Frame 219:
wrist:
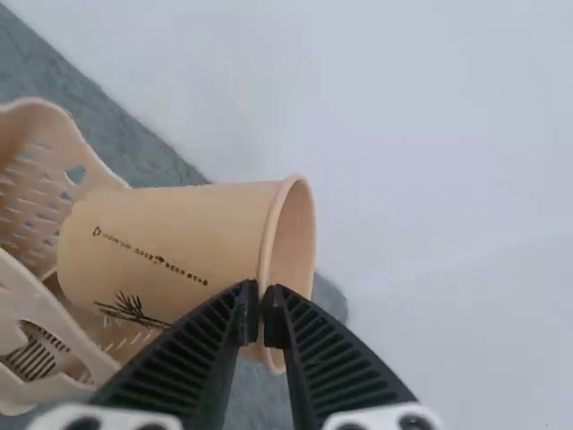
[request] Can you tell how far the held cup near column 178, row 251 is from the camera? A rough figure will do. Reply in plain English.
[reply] The range from the camera to the held cup near column 178, row 251 is 148 millimetres.
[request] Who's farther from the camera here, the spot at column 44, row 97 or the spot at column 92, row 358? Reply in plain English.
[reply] Of the two, the spot at column 44, row 97 and the spot at column 92, row 358, the farther is the spot at column 44, row 97.
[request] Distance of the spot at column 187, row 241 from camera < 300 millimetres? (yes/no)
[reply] yes
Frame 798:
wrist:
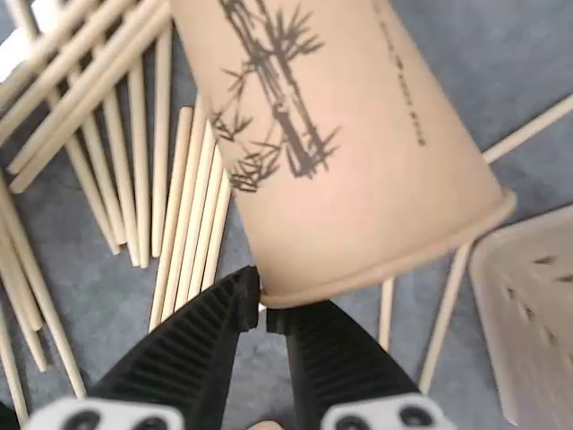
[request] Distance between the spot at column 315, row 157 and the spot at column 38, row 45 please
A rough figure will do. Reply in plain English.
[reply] The estimated distance from the spot at column 38, row 45 to the spot at column 315, row 157 is 146 millimetres.
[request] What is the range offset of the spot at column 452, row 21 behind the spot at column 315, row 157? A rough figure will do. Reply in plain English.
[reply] From the viewpoint, the spot at column 452, row 21 is farther than the spot at column 315, row 157 by approximately 74 millimetres.
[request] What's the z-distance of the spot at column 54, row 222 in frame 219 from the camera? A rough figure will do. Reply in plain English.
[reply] The distance between the lens and the spot at column 54, row 222 in frame 219 is 257 millimetres.
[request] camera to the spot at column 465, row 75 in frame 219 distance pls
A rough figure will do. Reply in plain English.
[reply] Relative to the camera, the spot at column 465, row 75 in frame 219 sits at a depth of 412 millimetres.
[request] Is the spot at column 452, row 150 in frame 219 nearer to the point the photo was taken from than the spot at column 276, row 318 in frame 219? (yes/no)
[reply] no
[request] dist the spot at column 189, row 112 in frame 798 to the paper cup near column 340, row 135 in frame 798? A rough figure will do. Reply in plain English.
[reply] The direct distance between the spot at column 189, row 112 in frame 798 and the paper cup near column 340, row 135 in frame 798 works out to 108 millimetres.
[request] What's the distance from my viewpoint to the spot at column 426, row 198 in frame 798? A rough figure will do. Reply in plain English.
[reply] In camera coordinates, the spot at column 426, row 198 in frame 798 has a depth of 94 millimetres.
